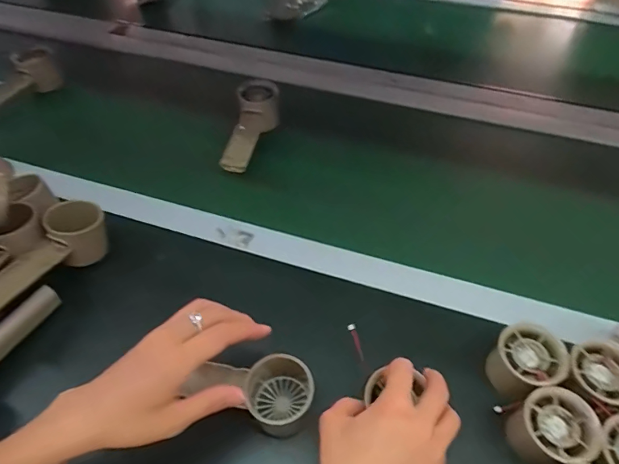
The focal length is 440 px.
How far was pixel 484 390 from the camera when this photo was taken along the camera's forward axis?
0.430 m

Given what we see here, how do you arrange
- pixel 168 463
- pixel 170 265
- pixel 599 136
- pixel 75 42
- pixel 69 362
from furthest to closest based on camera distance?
pixel 75 42 > pixel 599 136 > pixel 170 265 > pixel 69 362 > pixel 168 463

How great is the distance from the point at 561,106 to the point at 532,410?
21.10 inches

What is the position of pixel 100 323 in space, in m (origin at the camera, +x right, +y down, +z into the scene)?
(-0.228, 0.099, 0.478)

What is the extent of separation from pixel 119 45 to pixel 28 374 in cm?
66.1

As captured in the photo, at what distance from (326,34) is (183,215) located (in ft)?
2.093

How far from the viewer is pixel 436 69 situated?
1161 millimetres

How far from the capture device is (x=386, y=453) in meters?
0.289

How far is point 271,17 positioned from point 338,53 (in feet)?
0.698

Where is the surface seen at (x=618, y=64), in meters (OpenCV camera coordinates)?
(0.653, -0.353, 0.928)

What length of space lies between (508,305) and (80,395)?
41.2 cm

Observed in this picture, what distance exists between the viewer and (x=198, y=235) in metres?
0.537

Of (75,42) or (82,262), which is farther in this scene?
(75,42)

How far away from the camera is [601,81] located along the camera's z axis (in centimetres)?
95.5

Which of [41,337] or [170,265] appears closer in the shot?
[41,337]

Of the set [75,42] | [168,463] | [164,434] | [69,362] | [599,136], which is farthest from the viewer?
[75,42]

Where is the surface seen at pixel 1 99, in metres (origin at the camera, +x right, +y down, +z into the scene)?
(-0.461, -0.199, 0.658)

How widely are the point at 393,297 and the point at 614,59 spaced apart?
0.838 meters

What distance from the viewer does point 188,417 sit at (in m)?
0.307

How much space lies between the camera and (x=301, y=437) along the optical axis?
0.389 metres

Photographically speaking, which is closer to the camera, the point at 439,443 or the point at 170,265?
the point at 439,443

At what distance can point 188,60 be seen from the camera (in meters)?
0.772

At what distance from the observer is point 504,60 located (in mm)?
1190
